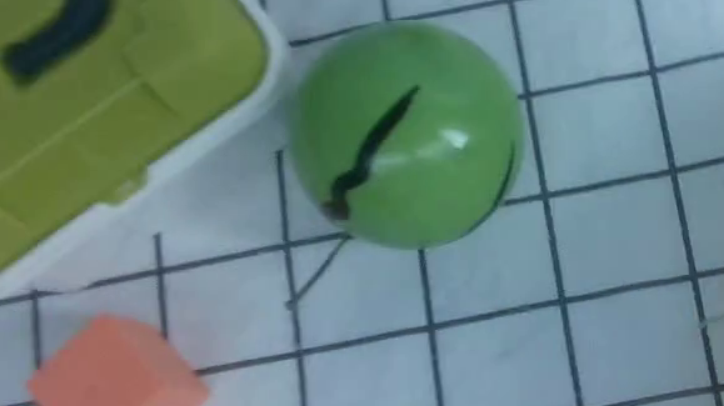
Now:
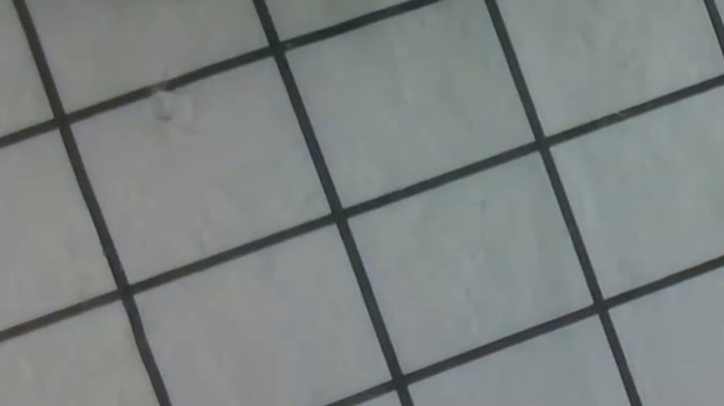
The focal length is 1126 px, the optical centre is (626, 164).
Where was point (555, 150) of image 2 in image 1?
out of view
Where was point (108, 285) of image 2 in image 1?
out of view
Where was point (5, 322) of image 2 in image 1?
out of view
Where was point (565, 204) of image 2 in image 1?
out of view
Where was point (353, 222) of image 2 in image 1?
out of view
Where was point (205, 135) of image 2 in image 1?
out of view
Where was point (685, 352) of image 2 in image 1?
out of view
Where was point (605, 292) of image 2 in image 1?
out of view
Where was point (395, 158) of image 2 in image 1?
out of view
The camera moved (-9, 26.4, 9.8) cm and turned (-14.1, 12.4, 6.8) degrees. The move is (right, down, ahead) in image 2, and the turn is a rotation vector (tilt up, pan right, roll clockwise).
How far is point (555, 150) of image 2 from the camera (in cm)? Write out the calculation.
Match in image 1: out of view, so can't triangulate
Depth by eye ≈ 25.9 cm
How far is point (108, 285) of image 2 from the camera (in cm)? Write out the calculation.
Match in image 1: out of view, so can't triangulate
Depth by eye ≈ 24.6 cm
